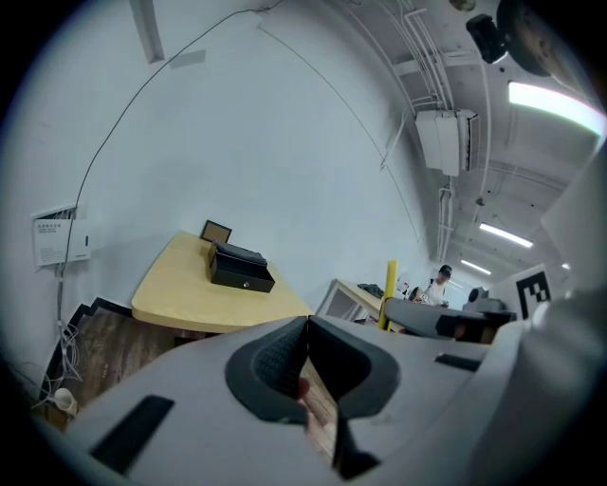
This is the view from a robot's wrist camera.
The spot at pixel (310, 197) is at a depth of 1015 millimeters.
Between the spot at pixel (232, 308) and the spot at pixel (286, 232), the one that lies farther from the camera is the spot at pixel (286, 232).
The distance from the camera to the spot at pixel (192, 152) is 545 millimeters.
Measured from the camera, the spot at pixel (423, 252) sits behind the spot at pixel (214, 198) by 2859 millimeters.
